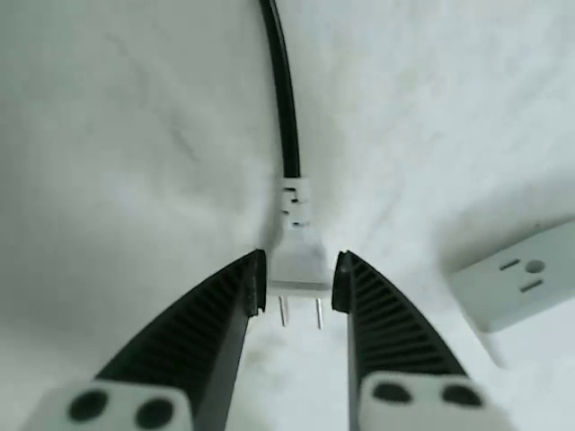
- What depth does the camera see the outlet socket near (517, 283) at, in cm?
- Estimated at 12.3 centimetres.
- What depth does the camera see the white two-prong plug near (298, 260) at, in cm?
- Estimated at 13.0 centimetres.
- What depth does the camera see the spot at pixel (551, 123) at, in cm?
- Estimated at 11.9 centimetres.
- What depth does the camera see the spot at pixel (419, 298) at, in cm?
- Estimated at 14.7 centimetres.
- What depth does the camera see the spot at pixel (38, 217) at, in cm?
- Estimated at 13.9 centimetres.
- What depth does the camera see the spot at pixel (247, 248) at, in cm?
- Estimated at 14.1 centimetres.
